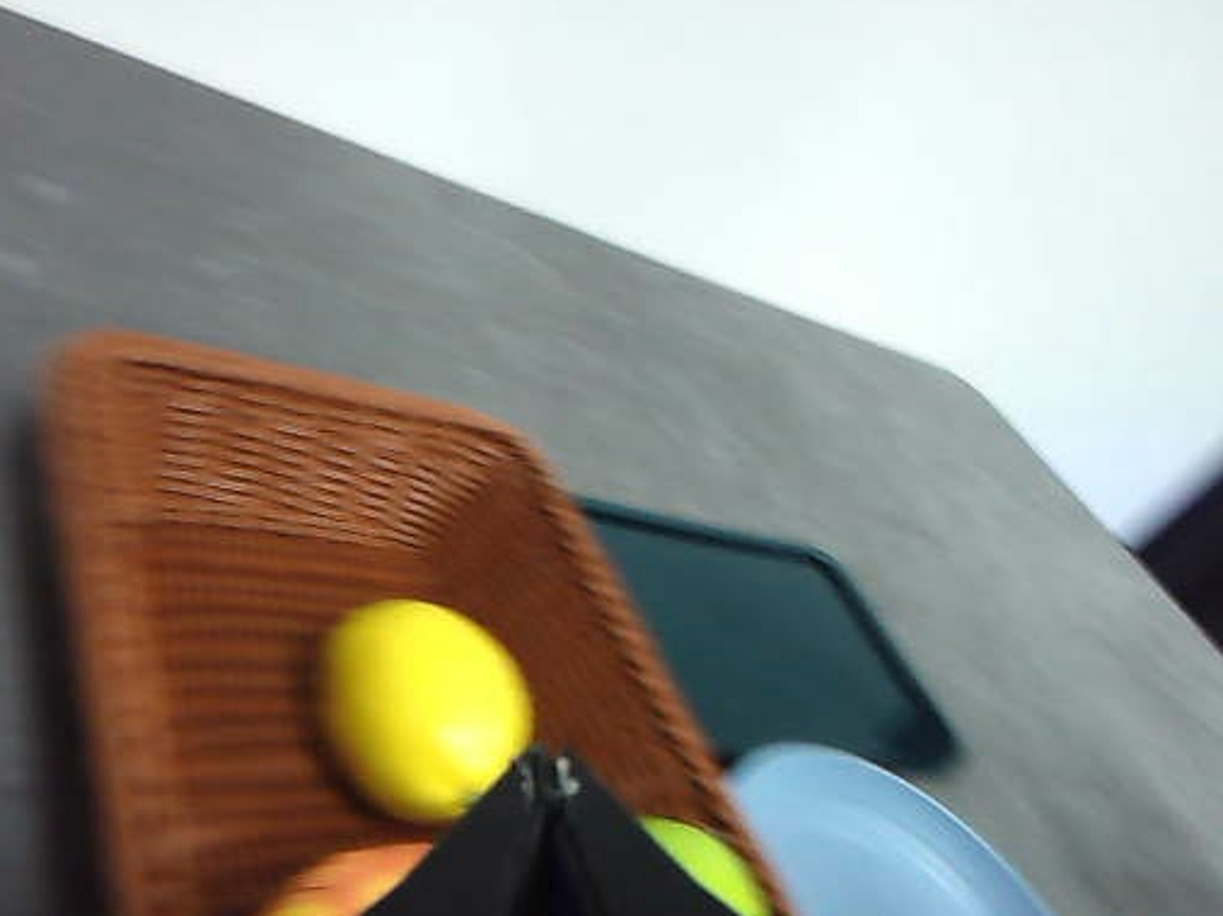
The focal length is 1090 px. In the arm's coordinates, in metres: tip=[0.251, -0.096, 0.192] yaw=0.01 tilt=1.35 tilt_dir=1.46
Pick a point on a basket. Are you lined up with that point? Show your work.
Basket: at (213, 588)
Going straight down, the gripper lands: below the picture
Error right in the picture ≈ -0.040 m
Error up in the picture ≈ 0.210 m
Picture right, in the arm's axes = (cos(yaw), sin(yaw)) = (cos(0.01), sin(0.01)) = (1.000, 0.010)
Picture up, in the arm's axes = (-sin(yaw), cos(yaw)) = (-0.010, 1.000)
Move = error right × picture right + error up × picture up = -0.040 × (1.000, 0.010) + 0.210 × (-0.010, 1.000) = (-0.042, 0.210) m
New position = tip + move = (0.251, -0.096) + (-0.042, 0.210) = (0.209, 0.114) m
Length of the move = √((-0.042)² + 0.210²) = 0.214 m
Lined up (within 0.02 m)? 0.214 ≥ 0.02, so no
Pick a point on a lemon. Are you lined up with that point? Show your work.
Lemon: at (426, 706)
Going straight down, the gripper lands: below the picture
Error right in the picture ≈ 0.027 m
Error up in the picture ≈ 0.146 m
Picture right, in the arm's axes = (cos(yaw), sin(yaw)) = (cos(0.01), sin(0.01)) = (1.000, 0.010)
Picture up, in the arm's axes = (-sin(yaw), cos(yaw)) = (-0.010, 1.000)
Move = error right × picture right + error up × picture up = 0.027 × (1.000, 0.010) + 0.146 × (-0.010, 1.000) = (0.026, 0.146) m
New position = tip + move = (0.251, -0.096) + (0.026, 0.146) = (0.277, 0.050) m
Length of the move = √(0.026² + 0.146²) = 0.148 m
Lined up (within 0.02 m)? 0.148 ≥ 0.02, so no
